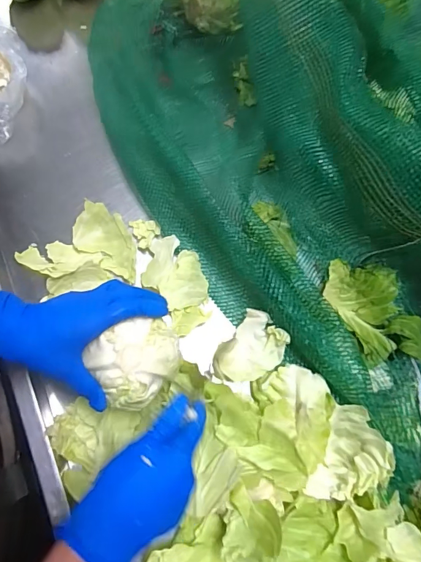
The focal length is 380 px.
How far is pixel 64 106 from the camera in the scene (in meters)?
0.616

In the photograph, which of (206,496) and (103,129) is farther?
(103,129)

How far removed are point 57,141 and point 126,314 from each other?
38.7 cm

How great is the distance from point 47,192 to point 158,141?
0.694 feet

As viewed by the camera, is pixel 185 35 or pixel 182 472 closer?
pixel 182 472

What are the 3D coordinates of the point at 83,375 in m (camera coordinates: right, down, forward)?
(-0.127, 0.093, 0.380)

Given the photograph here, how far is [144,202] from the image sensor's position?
556 mm

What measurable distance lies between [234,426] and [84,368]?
0.172 meters

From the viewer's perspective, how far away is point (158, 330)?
0.410m

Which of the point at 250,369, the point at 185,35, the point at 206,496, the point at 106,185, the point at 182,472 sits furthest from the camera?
the point at 185,35

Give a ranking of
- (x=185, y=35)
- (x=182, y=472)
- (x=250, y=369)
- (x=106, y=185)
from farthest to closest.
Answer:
(x=185, y=35)
(x=106, y=185)
(x=250, y=369)
(x=182, y=472)

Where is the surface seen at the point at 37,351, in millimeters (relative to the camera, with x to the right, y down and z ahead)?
(-166, 67, 359)

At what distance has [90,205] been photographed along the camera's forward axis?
1.699ft

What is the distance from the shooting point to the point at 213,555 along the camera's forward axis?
447mm

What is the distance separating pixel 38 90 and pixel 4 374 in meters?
0.496

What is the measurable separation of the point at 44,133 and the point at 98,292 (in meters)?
0.376

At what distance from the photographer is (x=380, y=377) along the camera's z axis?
50.0cm

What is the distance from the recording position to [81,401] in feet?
1.479

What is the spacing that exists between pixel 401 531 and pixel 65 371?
1.173 feet

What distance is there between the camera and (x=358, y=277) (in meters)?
0.542

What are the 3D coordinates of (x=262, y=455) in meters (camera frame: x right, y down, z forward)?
(0.052, 0.177, 0.418)

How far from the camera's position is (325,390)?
0.473 meters
